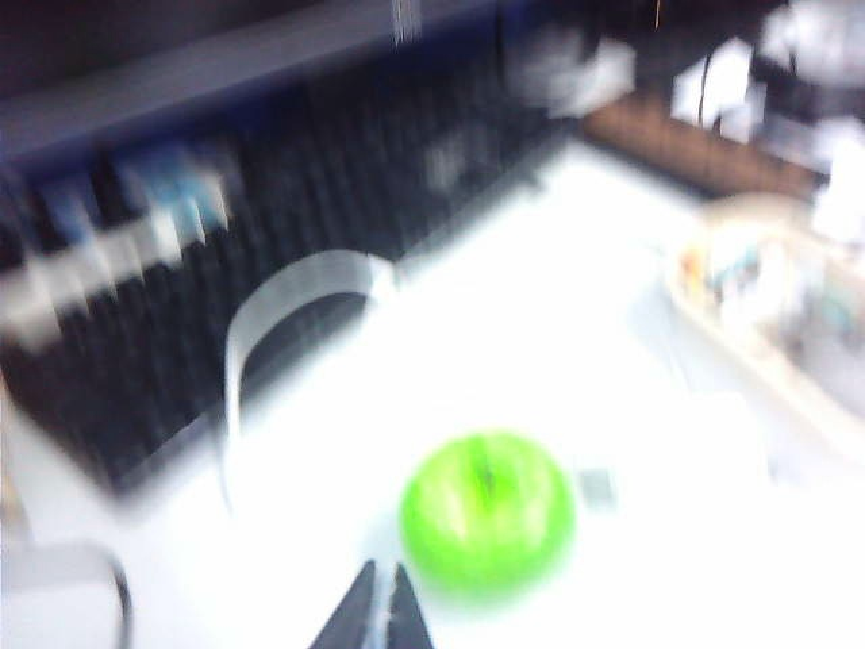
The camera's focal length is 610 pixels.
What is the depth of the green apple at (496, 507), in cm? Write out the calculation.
Actual size ≈ 7.1 cm
Endpoints: (414, 565), (557, 465)
Apparent size = sqrt((557 - 414)^2 + (565 - 465)^2) = 174 px
Depth = focal length * actual size / apparent size = 610 * 7.1 / 174 = 24.9 cm
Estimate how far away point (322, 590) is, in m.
0.291
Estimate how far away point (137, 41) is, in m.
0.324
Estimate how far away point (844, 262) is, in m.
0.372
